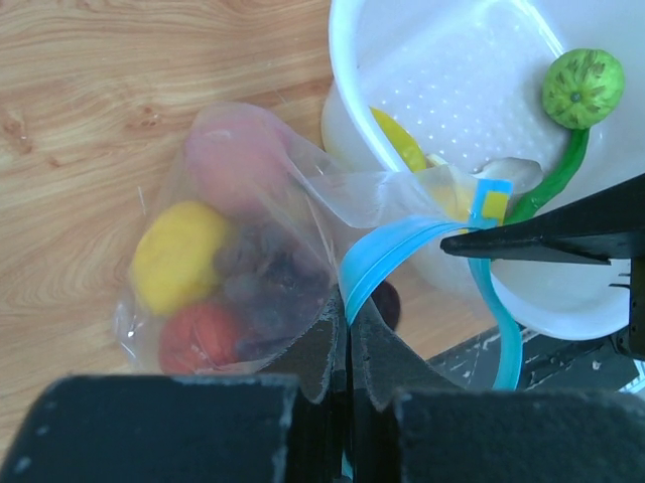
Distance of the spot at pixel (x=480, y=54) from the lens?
430 millimeters

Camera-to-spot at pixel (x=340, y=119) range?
312 millimeters

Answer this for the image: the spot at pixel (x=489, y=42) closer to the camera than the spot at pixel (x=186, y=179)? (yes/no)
no

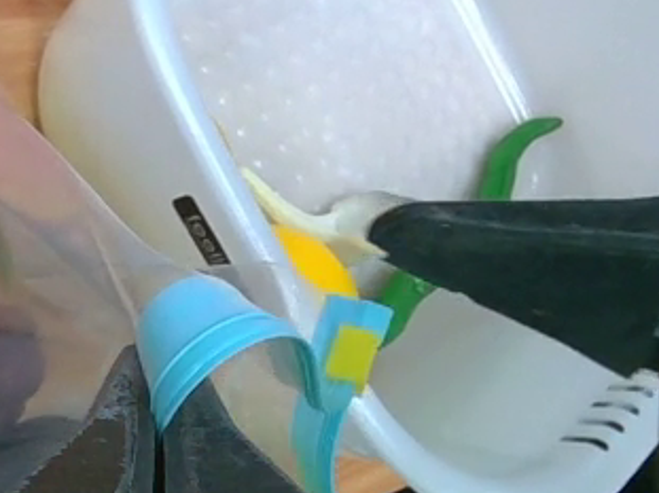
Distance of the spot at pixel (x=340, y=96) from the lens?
494 millimeters

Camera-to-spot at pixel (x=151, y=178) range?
317 millimeters

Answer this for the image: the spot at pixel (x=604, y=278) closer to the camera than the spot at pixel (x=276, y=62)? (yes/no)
yes

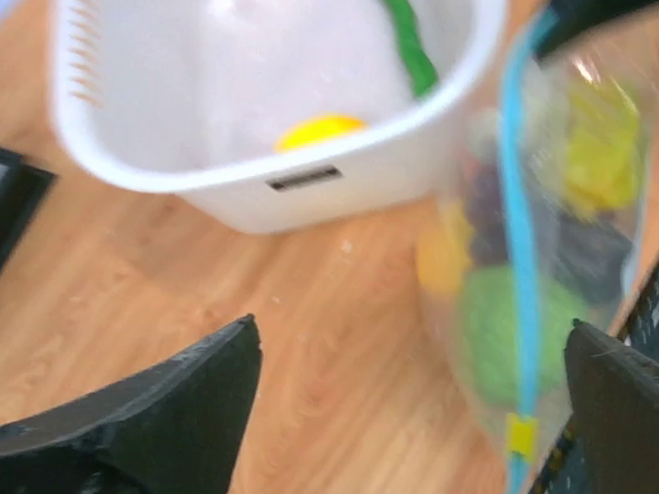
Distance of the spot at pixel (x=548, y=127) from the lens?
248 millimeters

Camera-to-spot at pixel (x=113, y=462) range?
82 millimeters

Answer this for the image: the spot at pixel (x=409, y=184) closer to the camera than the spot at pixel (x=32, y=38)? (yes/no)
yes

